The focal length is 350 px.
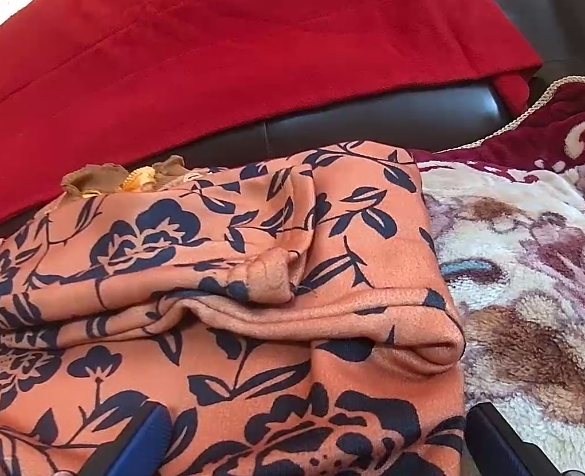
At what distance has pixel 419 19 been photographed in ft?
1.241

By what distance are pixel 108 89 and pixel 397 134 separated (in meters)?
0.376

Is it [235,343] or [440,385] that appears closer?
[440,385]

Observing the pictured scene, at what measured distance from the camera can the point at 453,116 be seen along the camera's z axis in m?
0.409

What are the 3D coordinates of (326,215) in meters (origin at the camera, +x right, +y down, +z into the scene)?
(0.012, -0.008, 0.129)

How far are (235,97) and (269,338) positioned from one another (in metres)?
0.355

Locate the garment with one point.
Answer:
(218, 333)

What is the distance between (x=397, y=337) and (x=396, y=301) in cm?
1.0

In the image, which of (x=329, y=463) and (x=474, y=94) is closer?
(x=329, y=463)

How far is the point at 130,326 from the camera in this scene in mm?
110

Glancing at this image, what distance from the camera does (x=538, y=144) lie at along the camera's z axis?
340 millimetres

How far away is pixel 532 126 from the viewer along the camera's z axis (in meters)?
0.349

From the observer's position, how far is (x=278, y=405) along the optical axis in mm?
91

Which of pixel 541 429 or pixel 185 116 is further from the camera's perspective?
pixel 185 116

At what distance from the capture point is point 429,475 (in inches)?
2.53

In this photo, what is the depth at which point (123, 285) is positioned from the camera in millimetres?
110

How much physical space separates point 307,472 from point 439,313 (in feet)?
0.168

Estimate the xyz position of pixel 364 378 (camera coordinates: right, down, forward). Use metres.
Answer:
(0.018, 0.036, 0.085)
